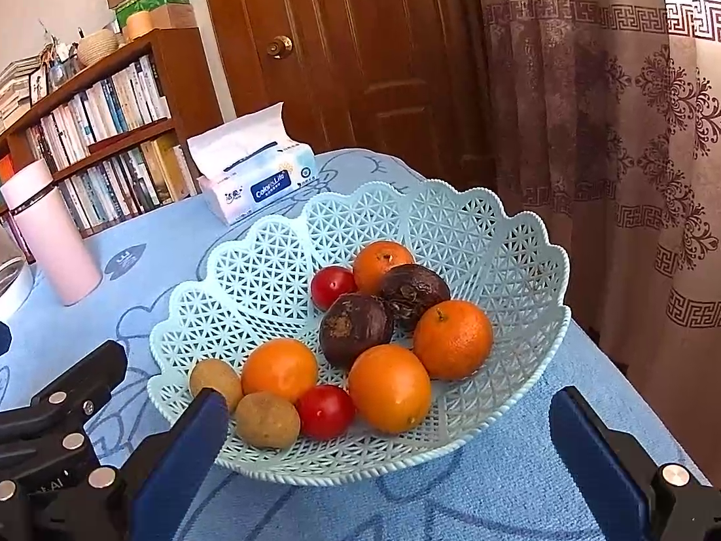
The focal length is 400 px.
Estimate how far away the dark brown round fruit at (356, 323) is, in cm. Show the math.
Actual size ≈ 4.2 cm
Endpoints: (321, 348), (385, 305)
Size in pixels = sqrt((385 - 321)^2 + (348 - 305)^2) = 77 px
Depth = focal length * actual size / size in pixels = 400 * 4.2 / 77 = 21.8 cm
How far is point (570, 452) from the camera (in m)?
0.090
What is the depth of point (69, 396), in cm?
9.9
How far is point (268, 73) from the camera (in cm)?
108.2
